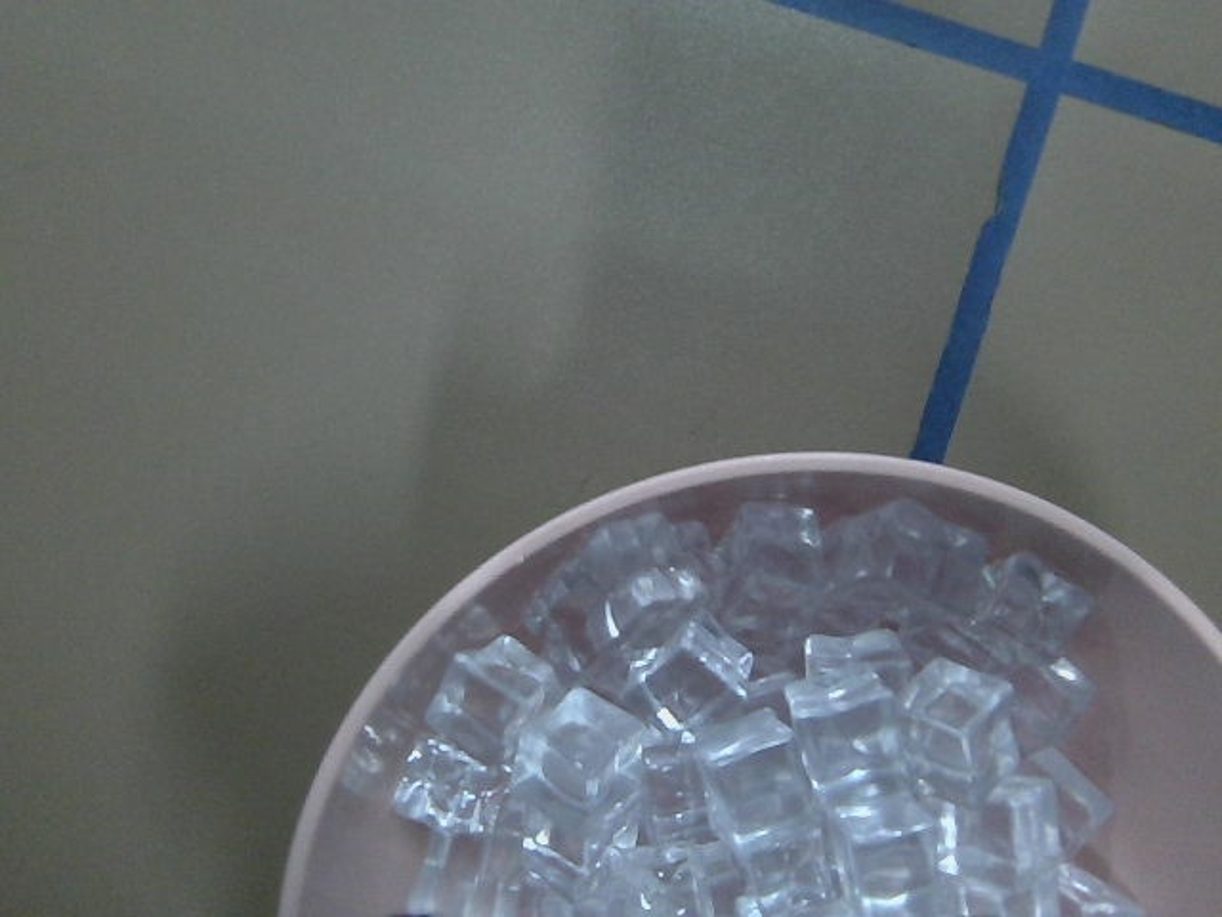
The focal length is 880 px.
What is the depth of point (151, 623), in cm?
26.0
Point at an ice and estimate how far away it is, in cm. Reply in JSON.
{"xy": [961, 744], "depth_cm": 19.4}
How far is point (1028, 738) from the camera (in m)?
0.21
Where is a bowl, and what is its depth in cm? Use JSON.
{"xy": [1148, 744], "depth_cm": 20.2}
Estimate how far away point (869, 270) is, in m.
0.26
